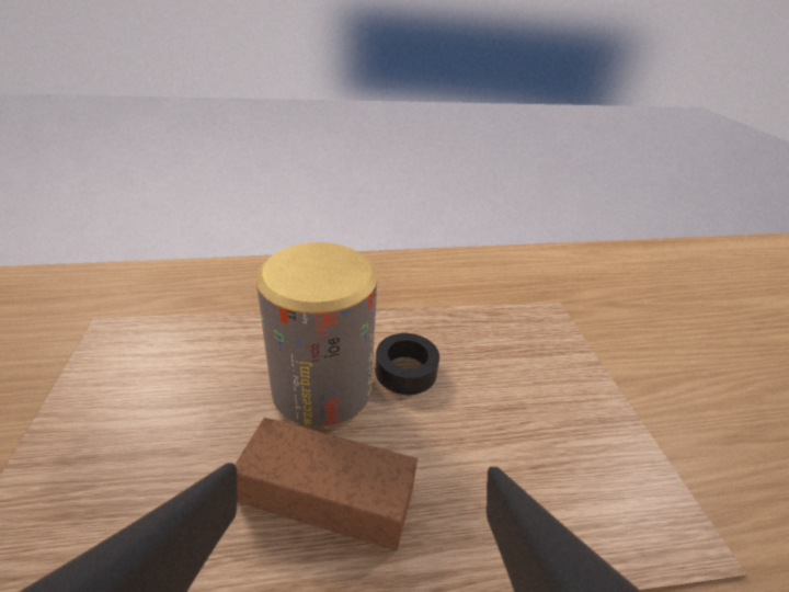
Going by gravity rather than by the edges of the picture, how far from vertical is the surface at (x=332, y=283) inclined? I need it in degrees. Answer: 90 deg.
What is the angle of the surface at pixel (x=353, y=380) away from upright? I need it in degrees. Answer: 0 deg.
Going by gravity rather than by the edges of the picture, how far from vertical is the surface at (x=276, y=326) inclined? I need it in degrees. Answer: 0 deg.
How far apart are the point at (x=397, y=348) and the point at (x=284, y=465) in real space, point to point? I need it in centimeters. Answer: 14 cm.
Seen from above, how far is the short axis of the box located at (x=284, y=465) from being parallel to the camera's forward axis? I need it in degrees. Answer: 15 deg.
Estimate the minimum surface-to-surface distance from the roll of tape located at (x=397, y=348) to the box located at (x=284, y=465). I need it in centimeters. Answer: 7 cm.
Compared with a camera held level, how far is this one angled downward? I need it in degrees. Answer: 37 deg.
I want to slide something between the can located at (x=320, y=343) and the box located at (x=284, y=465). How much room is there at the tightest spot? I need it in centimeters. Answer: 2 cm.
